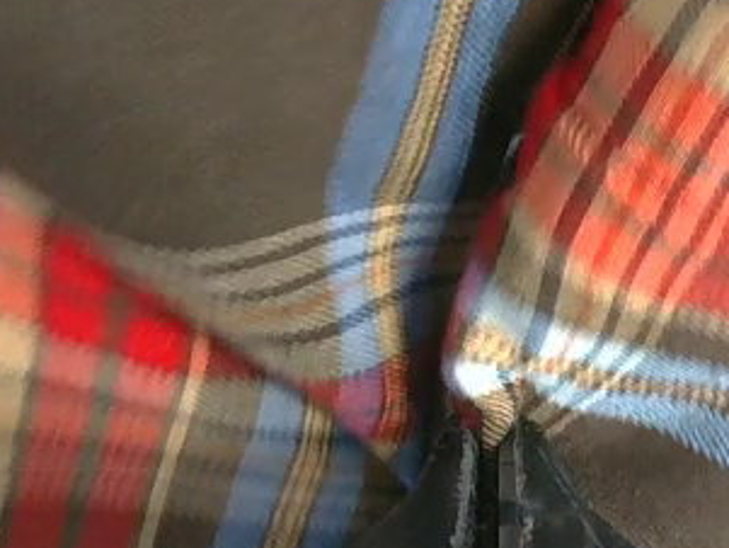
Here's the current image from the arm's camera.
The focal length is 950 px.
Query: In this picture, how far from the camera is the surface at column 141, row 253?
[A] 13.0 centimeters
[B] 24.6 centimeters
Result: [A] 13.0 centimeters
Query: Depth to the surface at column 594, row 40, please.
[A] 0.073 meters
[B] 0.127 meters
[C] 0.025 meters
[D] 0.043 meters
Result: [B] 0.127 meters
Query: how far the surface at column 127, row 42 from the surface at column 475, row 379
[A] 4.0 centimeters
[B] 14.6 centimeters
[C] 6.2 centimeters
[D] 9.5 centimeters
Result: [C] 6.2 centimeters
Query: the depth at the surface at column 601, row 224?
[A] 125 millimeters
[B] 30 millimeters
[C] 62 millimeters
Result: [A] 125 millimeters
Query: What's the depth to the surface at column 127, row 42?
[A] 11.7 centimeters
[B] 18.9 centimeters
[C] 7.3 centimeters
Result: [A] 11.7 centimeters
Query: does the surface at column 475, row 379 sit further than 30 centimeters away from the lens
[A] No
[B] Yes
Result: [A] No
